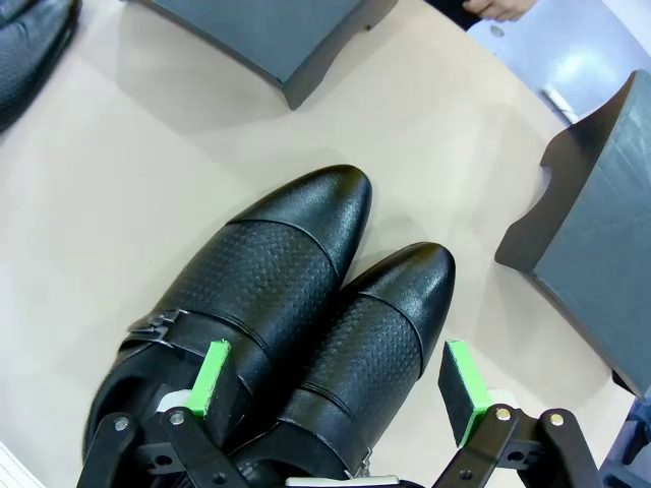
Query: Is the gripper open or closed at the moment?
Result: It's open
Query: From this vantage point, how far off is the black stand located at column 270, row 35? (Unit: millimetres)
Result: 216
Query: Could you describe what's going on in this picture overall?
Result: A gripper with green-tipped fingers reaches over a pale tabletop, with a pair of pointed black shoes between its fingers. Dark grey, box-like pieces with curved cutouts sit nearby, and part of another dark item shows in the top left corner. Someone's hand is just visible at the top edge.
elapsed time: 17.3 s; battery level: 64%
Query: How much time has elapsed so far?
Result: 17.3 s
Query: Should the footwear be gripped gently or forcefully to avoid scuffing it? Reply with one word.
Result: Gently
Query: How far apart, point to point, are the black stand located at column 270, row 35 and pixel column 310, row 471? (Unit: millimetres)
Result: 257
